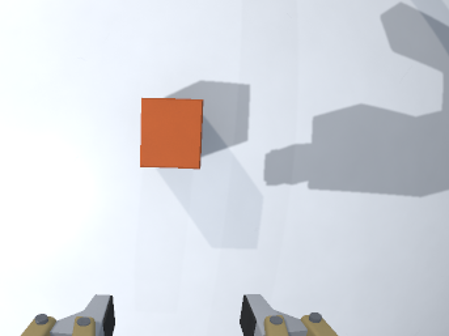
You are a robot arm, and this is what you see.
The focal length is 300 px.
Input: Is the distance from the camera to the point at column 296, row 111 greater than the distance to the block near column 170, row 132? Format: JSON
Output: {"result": true}
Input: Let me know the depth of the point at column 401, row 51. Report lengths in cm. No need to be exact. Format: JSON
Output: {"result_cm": 25}
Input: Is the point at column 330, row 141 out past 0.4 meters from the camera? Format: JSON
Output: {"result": false}
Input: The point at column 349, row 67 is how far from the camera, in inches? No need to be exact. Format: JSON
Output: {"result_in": 10}
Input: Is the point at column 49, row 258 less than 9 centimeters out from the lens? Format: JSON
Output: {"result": false}
